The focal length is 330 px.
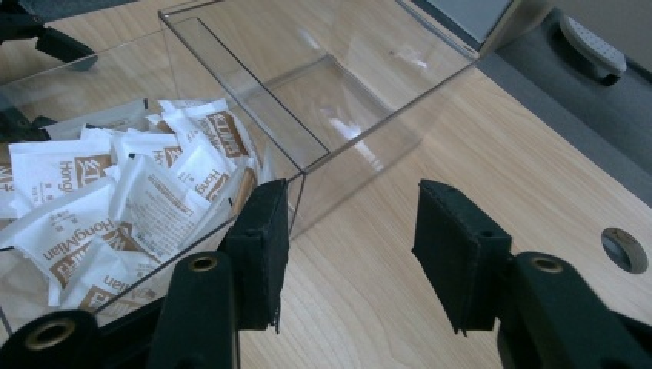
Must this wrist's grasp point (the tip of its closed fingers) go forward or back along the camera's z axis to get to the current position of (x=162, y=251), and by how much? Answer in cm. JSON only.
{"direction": "forward", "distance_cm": 8.5}

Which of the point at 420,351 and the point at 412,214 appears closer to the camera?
the point at 420,351

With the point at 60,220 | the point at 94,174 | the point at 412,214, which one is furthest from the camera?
the point at 412,214

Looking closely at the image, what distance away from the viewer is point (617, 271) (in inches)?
12.85

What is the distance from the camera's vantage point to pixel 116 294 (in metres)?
0.18

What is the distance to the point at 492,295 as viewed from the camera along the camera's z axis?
74 mm

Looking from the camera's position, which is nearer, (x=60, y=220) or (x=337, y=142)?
(x=60, y=220)

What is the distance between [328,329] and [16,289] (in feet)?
0.61

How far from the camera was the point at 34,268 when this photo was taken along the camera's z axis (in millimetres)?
181

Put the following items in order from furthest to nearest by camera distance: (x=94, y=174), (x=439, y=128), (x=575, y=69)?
1. (x=575, y=69)
2. (x=439, y=128)
3. (x=94, y=174)

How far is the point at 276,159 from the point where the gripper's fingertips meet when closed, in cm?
12.5

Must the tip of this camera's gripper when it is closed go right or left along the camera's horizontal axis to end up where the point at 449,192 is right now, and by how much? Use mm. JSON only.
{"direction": "right", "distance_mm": 26}

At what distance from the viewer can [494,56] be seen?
156.8 cm

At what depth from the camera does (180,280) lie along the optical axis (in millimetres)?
64

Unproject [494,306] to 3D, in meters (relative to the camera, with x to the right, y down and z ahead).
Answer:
(0.039, 0.028, 0.075)

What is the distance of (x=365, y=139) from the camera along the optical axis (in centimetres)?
20.6

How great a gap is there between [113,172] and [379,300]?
0.21 metres

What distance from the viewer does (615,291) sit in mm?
314

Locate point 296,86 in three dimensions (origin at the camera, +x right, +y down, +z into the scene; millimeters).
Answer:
(-31, -108, 365)

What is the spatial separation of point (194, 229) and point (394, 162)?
0.690 feet

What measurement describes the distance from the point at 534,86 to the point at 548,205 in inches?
56.68

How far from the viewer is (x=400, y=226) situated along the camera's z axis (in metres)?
0.30

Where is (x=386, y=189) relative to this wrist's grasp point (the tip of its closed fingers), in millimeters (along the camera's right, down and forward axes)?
(51, -4, 208)

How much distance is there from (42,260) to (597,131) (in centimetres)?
185.7

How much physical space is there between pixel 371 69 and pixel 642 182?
61.52 inches

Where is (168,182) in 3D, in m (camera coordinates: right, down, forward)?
(-0.097, -0.002, 0.207)
